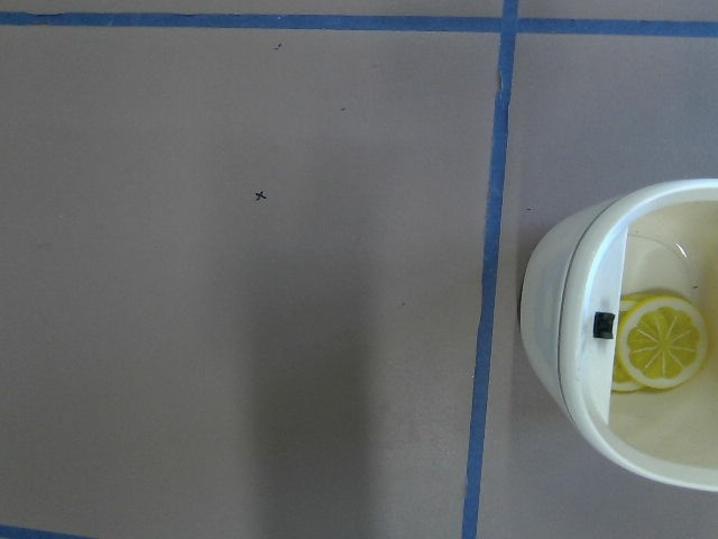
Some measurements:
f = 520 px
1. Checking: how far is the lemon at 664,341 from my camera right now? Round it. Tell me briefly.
Approximately 0.34 m.
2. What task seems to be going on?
It looks like lemon slices are being put into or taken out of a container, though no motion is visible.
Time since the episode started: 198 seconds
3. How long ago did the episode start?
The episode started 198 seconds ago.
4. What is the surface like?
Plain grey, with blue tape lines
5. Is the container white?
Yes, it's white.
